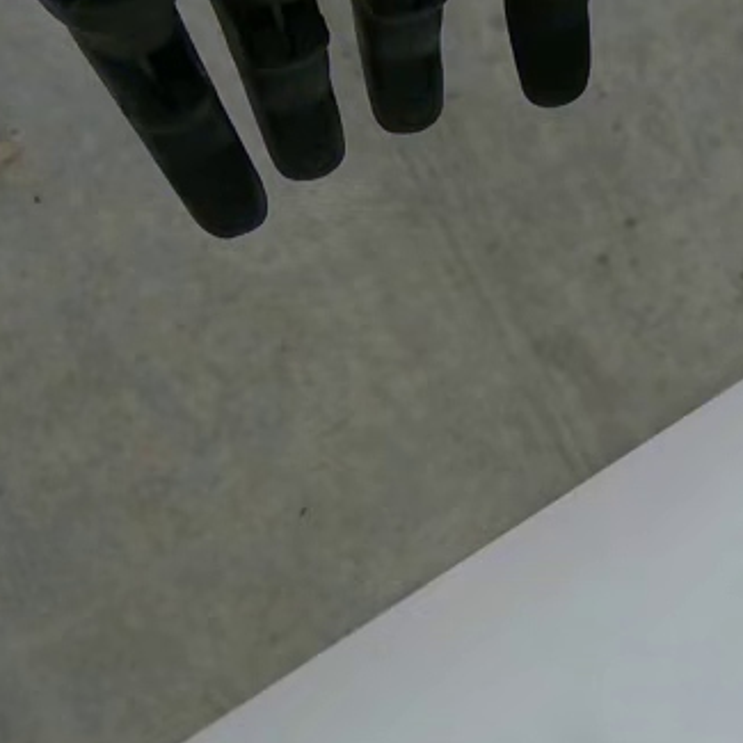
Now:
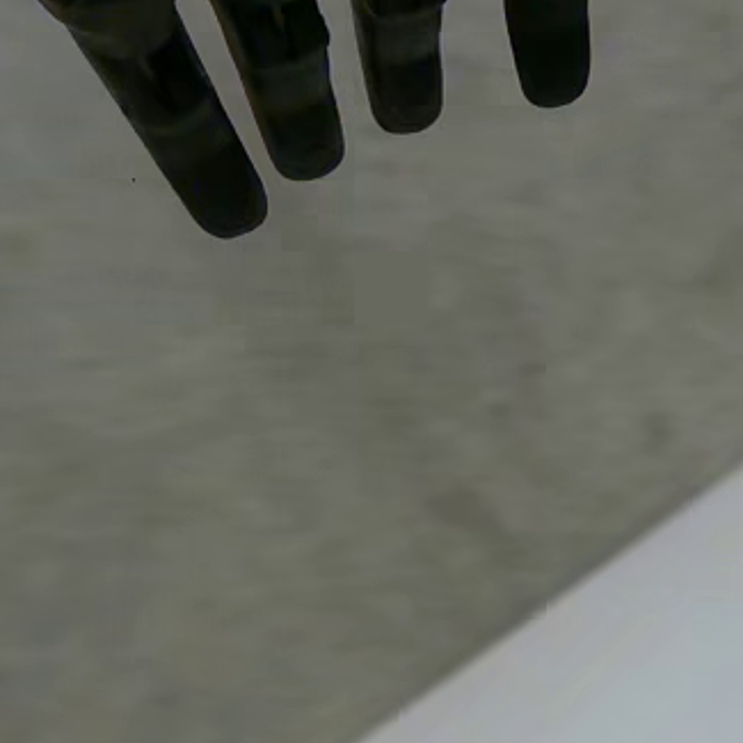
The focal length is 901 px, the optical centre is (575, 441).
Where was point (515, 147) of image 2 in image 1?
[618, 3]
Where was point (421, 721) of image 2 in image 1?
[523, 539]
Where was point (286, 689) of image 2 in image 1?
[402, 507]
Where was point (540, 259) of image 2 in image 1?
[640, 116]
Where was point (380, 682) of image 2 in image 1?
[485, 506]
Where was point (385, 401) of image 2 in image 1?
[492, 248]
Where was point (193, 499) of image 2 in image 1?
[321, 331]
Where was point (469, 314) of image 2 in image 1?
[572, 167]
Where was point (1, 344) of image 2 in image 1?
[153, 182]
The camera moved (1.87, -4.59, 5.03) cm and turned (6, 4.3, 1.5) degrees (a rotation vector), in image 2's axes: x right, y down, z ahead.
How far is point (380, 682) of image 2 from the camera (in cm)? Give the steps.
Match in image 1: (485, 506)
Lens distortion: small
With the camera's turn undone = (485, 506) rotated by (-6, -4.3, -1.5) degrees = (417, 606)
Parallax in y = 606 - 682 = -76 px
Pixels from centre = 606 - 441 = 165 px
Depth = (focal length * move down - pixels from centre * move ahead) / parallax = (901 * (-4.59) - 165 * 5.03) / (-76) = (-4135.59 - 829.95) / (-76) = -4965.54 / (-76) = 65.3 cm
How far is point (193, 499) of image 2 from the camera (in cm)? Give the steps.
Match in image 1: (321, 331)
Lens distortion: small
With the camera's turn undone = (321, 331) rotated by (-6, -4.3, -1.5) degrees = (247, 432)
Parallax in y = 432 - 499 = -67 px
Pixels from centre = 432 - 441 = -9 px
Depth = (focal length * move down - pixels from centre * move ahead) / parallax = (901 * (-4.59) - (-9) * 5.03) / (-67) = (-4135.59 - (-45.27)) / (-67) = -4090.32 / (-67) = 61.0 cm
